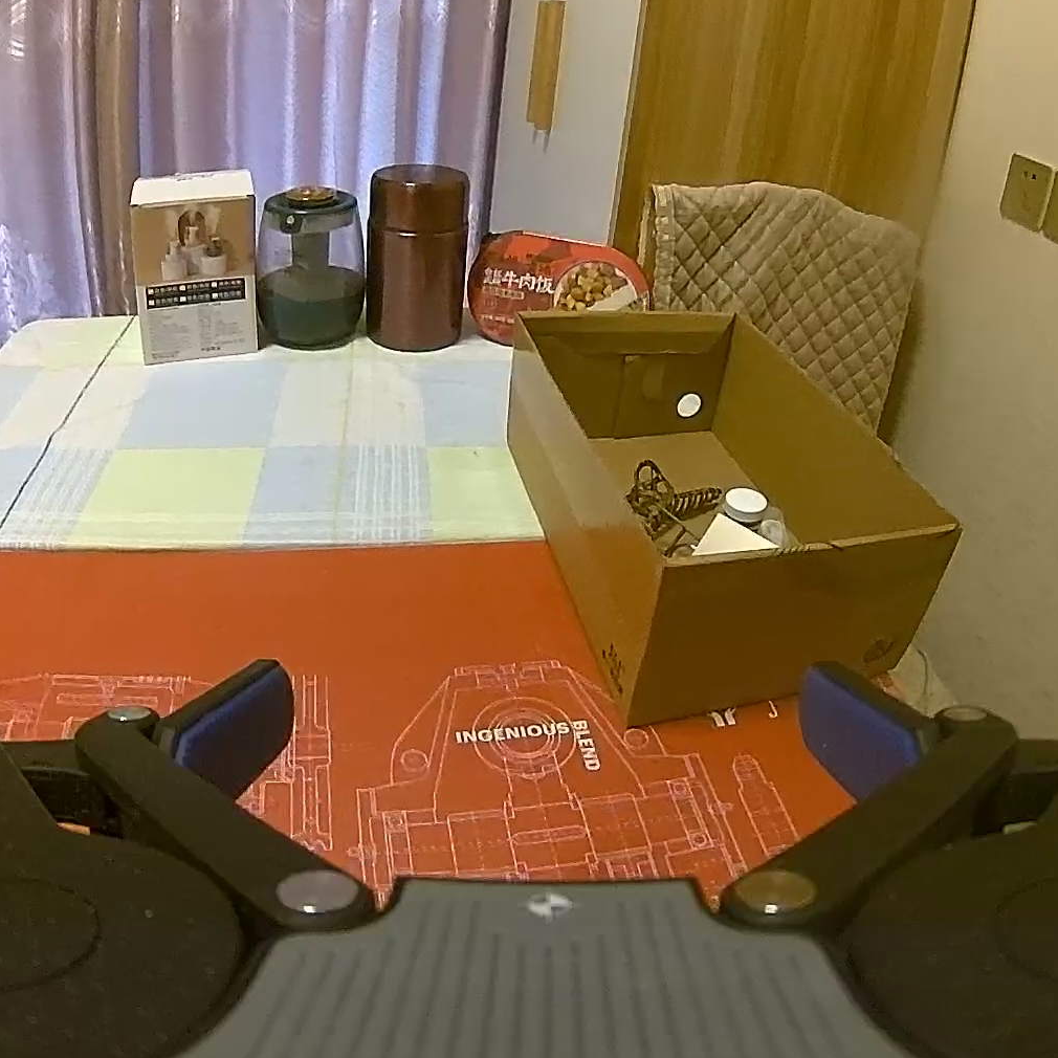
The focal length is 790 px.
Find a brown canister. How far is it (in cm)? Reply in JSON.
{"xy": [419, 205], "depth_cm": 77.6}
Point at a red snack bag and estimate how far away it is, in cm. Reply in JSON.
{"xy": [524, 272], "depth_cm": 85.9}
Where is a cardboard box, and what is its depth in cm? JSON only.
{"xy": [686, 636], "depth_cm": 42.1}
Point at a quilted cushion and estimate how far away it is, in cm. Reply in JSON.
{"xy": [820, 272], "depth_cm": 97.8}
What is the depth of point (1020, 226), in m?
0.88
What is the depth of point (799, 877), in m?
0.06
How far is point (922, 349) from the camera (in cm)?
109.9
